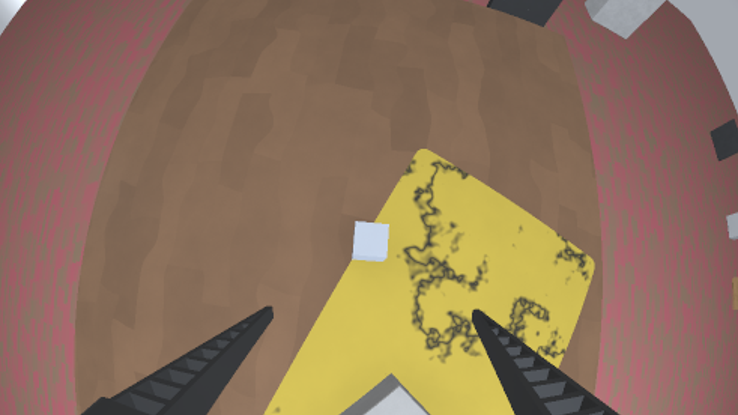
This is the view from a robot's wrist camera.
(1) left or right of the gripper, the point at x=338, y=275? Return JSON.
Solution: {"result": "left"}
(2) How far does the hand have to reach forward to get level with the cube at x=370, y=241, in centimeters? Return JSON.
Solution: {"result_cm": 10.9}
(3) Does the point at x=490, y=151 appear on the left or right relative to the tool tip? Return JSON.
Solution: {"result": "right"}
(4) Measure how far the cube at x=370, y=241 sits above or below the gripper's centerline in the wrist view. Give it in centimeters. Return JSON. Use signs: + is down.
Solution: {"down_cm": -1.4}
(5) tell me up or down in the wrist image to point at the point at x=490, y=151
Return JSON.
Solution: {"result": "up"}
